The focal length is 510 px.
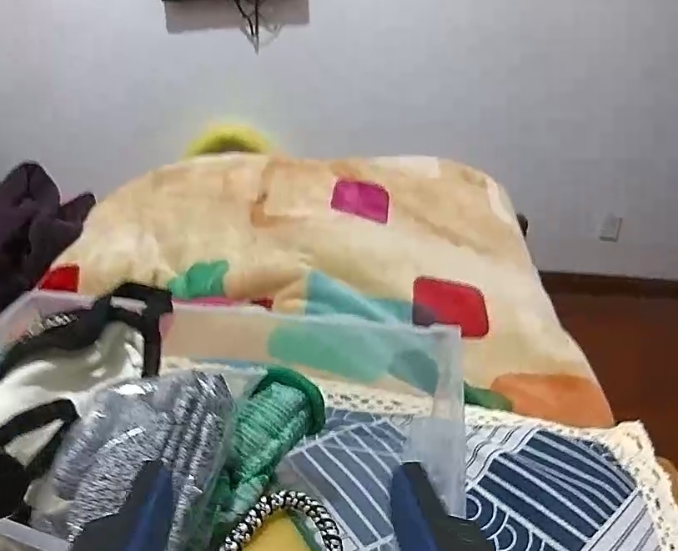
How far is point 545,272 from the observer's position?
1.696 metres

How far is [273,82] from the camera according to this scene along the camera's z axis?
56.14 inches

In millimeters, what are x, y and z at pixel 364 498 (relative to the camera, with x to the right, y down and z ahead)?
(15, 109, 238)

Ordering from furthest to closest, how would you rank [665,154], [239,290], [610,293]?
1. [610,293]
2. [665,154]
3. [239,290]

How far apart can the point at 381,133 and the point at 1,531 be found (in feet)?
4.855

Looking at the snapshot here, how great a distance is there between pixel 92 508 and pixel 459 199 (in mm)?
718

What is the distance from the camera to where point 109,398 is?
181 mm

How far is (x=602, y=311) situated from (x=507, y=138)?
2.208ft

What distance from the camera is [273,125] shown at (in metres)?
1.485

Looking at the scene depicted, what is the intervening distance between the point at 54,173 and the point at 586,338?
5.889 feet

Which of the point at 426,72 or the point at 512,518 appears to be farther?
the point at 426,72

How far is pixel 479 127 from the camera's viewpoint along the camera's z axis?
148.0 cm

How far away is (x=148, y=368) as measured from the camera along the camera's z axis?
22.4 centimetres

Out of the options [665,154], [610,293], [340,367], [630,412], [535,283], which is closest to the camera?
[340,367]

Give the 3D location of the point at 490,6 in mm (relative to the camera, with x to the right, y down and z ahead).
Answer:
(453, -790, 1311)

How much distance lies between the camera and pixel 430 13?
1.329 meters

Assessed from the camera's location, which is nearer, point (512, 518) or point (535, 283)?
point (512, 518)

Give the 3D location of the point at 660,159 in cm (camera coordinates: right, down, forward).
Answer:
(110.4, -43.3, 149.0)

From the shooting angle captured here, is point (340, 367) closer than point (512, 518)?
No

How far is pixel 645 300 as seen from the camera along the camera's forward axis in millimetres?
1712

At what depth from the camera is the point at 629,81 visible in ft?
4.525

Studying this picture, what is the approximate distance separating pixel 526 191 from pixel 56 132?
4.977 ft

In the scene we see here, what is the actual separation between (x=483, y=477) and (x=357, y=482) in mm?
67
